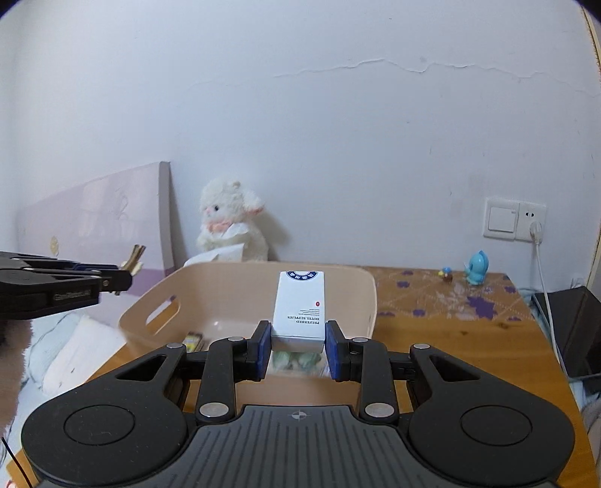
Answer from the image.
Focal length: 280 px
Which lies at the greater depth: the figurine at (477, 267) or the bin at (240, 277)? The figurine is the more distant one.
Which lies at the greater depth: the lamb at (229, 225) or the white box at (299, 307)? The lamb is the more distant one.
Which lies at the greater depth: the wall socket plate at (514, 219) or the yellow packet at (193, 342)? The wall socket plate is the more distant one.
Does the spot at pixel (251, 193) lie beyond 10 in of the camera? Yes.
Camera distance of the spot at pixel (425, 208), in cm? Its depth is about 56.4 cm.
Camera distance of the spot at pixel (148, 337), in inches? I'd say 13.7 in.
